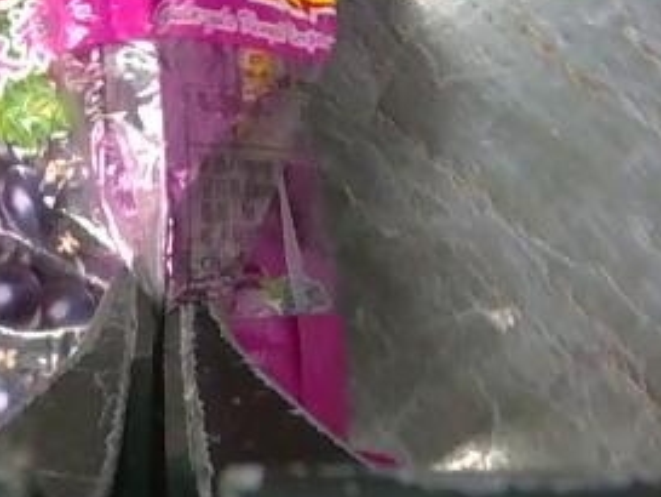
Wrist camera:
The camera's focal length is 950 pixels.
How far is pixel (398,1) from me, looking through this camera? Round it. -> Approximately 20 cm.
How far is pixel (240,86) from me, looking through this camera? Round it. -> Approximately 14 cm.
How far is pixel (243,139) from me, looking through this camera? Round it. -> Approximately 14 cm.
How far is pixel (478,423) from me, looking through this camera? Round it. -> Approximately 21 cm.
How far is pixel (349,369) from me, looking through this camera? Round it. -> Approximately 22 cm.
